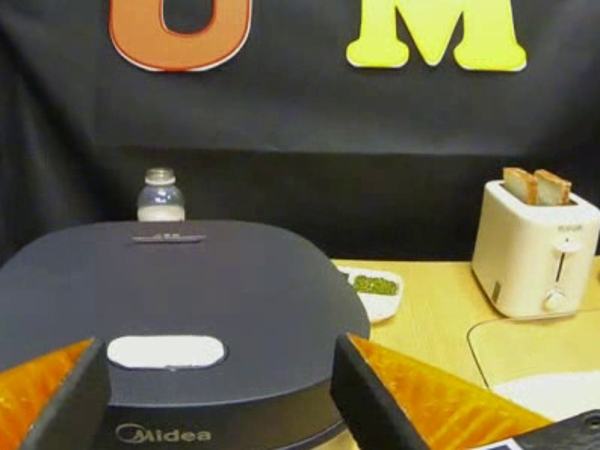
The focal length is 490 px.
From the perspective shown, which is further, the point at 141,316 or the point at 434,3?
the point at 434,3

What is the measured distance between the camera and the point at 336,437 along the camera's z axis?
0.663 ft

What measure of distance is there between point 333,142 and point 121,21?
478 mm

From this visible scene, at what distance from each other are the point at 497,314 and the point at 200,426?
51.9 cm

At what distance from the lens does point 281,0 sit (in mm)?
784

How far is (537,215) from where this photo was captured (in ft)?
1.735

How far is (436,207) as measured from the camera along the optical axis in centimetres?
88.5

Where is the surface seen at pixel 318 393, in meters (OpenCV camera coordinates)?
(0.009, 0.077, 0.182)

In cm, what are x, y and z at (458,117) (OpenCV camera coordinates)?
(30.1, -21.6, 84.6)

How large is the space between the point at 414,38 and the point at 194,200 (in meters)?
0.535

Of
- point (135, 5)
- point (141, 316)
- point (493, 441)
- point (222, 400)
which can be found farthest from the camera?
point (135, 5)

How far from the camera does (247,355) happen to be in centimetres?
19.4

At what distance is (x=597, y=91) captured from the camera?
80.9cm

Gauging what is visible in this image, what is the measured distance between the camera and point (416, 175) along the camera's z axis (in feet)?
2.842

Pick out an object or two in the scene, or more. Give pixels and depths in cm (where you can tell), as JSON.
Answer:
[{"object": "pale button", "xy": [167, 352], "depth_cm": 18.9}, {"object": "white toaster", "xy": [534, 260], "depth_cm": 53.1}, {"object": "clear rice container", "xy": [582, 390]}]

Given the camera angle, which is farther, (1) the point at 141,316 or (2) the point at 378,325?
(2) the point at 378,325

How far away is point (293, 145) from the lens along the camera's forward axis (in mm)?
850

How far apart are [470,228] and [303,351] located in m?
0.771
